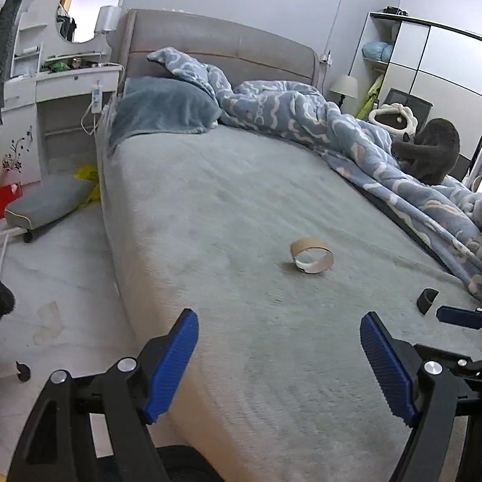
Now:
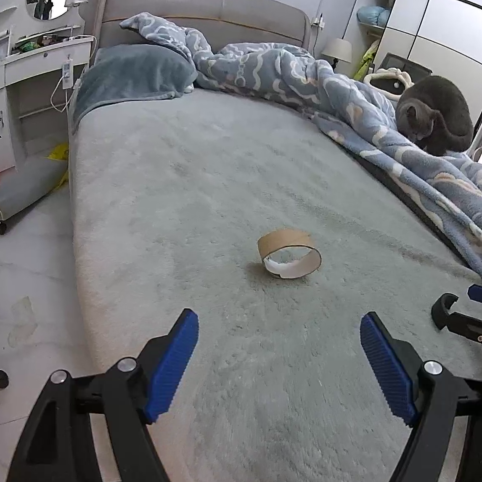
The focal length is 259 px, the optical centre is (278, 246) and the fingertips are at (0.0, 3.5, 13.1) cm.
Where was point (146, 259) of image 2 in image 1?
[206, 256]
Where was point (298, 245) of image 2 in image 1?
[318, 247]
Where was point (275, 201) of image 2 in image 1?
[298, 222]
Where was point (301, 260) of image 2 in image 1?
[319, 261]
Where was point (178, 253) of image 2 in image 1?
[231, 253]
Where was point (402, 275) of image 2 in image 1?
[396, 277]
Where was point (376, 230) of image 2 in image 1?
[375, 245]
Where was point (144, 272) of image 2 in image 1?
[206, 265]
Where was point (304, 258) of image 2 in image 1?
[321, 259]
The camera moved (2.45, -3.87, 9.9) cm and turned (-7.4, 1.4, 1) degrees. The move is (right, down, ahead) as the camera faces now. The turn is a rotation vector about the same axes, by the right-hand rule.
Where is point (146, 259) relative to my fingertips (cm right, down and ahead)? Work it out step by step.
Match in image 1: (206, 256)
Lens distortion: too large to triangulate
Depth ≈ 22.0 cm
Right of the camera ≈ -12.4 cm
Down from the camera ≈ 1.2 cm
From the fingertips = (right, down, depth) − fingertips = (-12.4, 1.2, 22.0) − (0.0, 3.5, 13.1) = (-12.4, -2.3, 8.9) cm
Between the fingers? no
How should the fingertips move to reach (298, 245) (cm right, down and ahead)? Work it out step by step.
Match in image 1: (318, 247)
Lens distortion: small
Without the rotation = (318, 247) rotated by (7.4, -1.4, -1) degrees = (312, 213)
Parallax in y = 213 − 245 = -32 px
Pixels from centre = 213 − 246 = -33 px
Depth = (focal length × move down − pixels from centre × move ahead) ÷ parallax = (259 × (-3.87) − (-33) × 9.9) ÷ (-32) = (-1002.33 − (-326.7)) ÷ (-32) = -675.63 ÷ (-32) = 21.1 cm
Right of the camera = (x − centre x) × depth ÷ focal length = (298 − 278) × 21.1 ÷ 259 = 1.6 cm
Down from the camera = (y − centre y) × depth ÷ focal length = (245 − 246) × 21.1 ÷ 259 = -0.1 cm
From the fingertips = (right, down, depth) − fingertips = (1.6, -0.1, 21.1) − (0.0, 3.5, 13.1) = (1.6, -3.6, 8.0) cm
Between the fingers? no
